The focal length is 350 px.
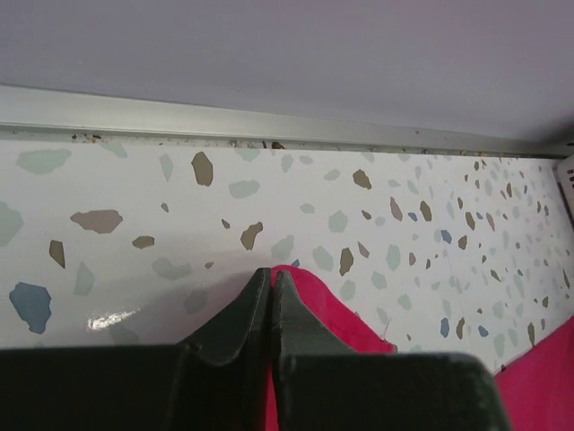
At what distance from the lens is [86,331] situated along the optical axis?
15.1 centimetres

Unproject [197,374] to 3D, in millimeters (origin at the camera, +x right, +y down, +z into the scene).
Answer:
(-11, 18, 39)

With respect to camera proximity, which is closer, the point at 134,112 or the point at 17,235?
the point at 17,235

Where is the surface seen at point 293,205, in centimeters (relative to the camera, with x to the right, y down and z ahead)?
(0.1, -0.9, 23.0)

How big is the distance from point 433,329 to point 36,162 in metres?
0.282

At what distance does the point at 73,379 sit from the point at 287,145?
231 millimetres

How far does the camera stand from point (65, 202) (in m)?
0.159

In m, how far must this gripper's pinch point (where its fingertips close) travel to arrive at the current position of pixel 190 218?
0.067

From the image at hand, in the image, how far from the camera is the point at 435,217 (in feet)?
1.035

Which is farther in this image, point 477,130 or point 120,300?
point 477,130

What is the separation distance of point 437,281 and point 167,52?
0.260m

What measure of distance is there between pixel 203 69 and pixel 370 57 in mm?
103

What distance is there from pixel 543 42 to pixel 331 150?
0.552 feet

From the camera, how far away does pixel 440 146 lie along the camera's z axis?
36.7 cm

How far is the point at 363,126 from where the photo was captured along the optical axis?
0.311m

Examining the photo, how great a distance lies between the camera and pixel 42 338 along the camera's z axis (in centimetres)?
14.2

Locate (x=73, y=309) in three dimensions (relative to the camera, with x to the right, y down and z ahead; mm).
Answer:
(-95, 39, 150)

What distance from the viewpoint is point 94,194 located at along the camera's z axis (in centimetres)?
16.6

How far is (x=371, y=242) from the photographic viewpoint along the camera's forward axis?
0.859 feet

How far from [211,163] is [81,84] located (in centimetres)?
7.7

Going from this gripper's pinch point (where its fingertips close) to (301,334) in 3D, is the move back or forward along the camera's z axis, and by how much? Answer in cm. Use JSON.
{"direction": "back", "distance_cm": 6.8}

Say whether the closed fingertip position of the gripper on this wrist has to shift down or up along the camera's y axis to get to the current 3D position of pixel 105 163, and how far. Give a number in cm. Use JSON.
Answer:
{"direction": "up", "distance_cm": 5.1}

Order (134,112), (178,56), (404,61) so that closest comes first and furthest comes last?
(178,56), (134,112), (404,61)

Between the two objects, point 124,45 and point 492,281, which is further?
point 492,281

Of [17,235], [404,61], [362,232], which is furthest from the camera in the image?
[362,232]

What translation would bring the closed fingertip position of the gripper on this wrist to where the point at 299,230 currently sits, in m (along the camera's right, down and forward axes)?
(0.012, -0.017, 0.079)

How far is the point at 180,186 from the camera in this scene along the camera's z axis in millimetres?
191
